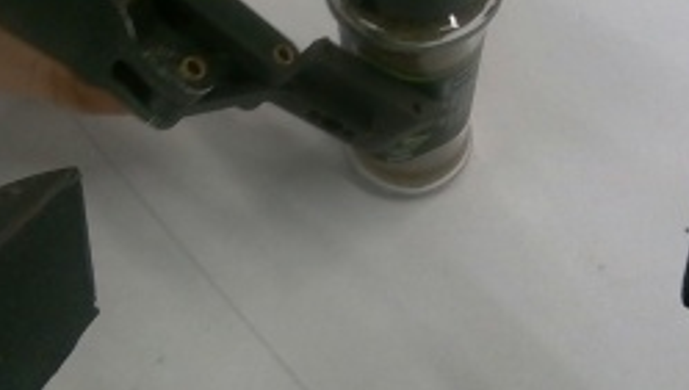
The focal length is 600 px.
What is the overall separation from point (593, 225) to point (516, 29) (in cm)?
8.3

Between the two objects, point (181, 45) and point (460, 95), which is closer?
point (181, 45)

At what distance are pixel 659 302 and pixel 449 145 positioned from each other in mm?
75

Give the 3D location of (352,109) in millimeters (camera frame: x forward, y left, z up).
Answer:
(141, -2, 20)

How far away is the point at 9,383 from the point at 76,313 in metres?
0.015

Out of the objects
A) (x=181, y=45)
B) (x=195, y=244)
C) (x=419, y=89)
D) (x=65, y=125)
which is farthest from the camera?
(x=65, y=125)

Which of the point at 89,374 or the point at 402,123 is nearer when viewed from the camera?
the point at 402,123

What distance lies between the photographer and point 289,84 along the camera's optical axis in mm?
130

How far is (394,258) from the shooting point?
0.187 m

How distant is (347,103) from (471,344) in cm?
8.1

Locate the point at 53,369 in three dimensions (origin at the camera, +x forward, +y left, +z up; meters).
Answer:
(0.080, 0.039, -0.023)

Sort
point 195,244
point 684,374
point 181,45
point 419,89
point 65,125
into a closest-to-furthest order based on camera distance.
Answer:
point 181,45 → point 419,89 → point 684,374 → point 195,244 → point 65,125

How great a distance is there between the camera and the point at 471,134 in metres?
0.196

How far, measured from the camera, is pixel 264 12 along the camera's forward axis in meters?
0.237

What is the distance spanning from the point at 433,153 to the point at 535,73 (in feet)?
0.223

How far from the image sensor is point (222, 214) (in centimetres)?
19.8

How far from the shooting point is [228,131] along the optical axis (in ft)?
0.696

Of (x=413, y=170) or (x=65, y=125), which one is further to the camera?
(x=65, y=125)

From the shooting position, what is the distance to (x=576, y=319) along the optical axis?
0.176 meters

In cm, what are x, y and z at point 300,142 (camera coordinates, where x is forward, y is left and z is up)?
(20.8, 1.5, 1.9)

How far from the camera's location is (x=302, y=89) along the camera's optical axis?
0.439 feet

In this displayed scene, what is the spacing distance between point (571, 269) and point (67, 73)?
0.148 meters

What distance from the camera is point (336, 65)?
135 mm
